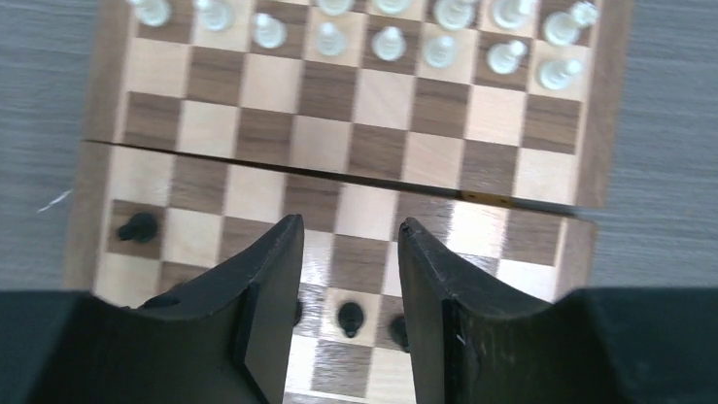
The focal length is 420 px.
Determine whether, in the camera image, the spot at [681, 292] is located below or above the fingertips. below
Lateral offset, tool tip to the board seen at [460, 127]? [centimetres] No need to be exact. right by 6 centimetres
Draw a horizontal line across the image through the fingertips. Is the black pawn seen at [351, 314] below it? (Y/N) Y
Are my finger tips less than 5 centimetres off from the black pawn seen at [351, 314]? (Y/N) N
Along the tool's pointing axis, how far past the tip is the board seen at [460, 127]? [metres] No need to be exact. around 0.08 metres
